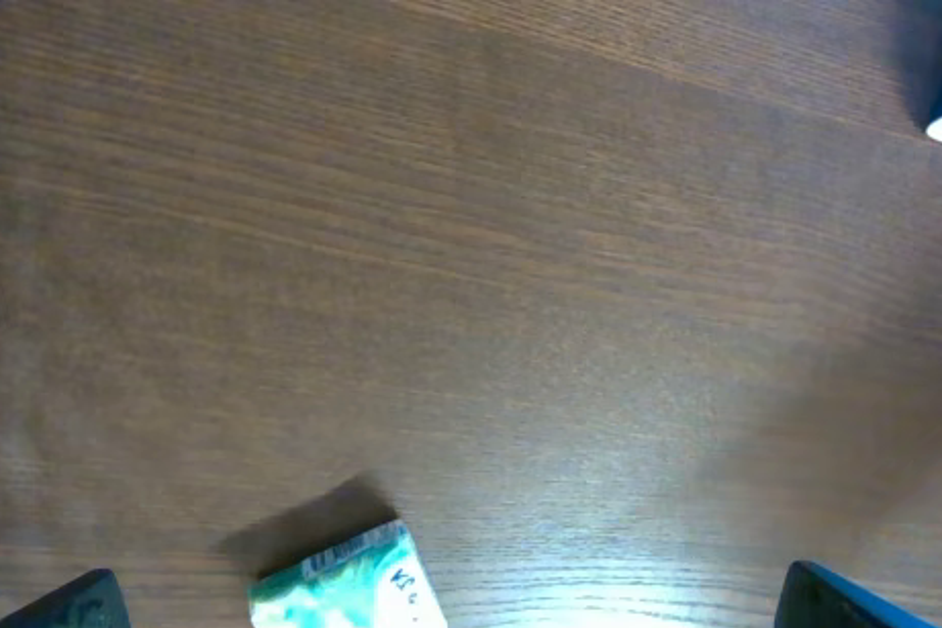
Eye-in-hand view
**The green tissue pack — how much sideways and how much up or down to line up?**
Left by 47 millimetres, down by 143 millimetres.

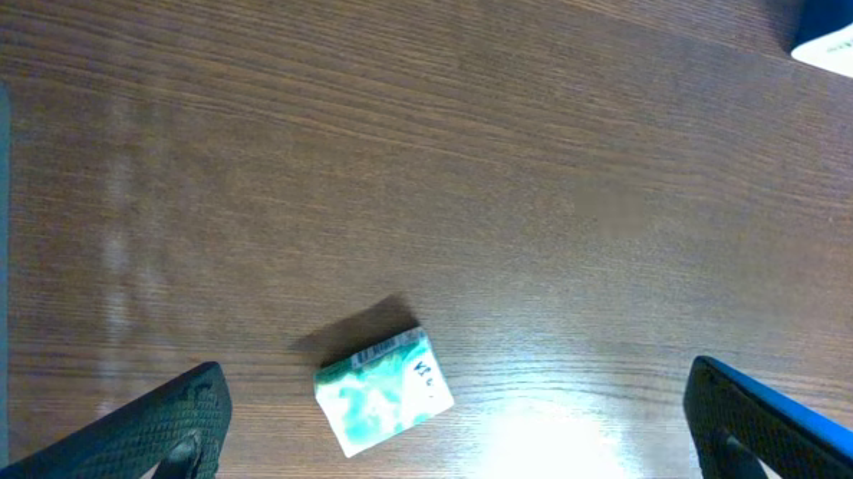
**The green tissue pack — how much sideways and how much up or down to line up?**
Left by 47 millimetres, down by 143 millimetres.

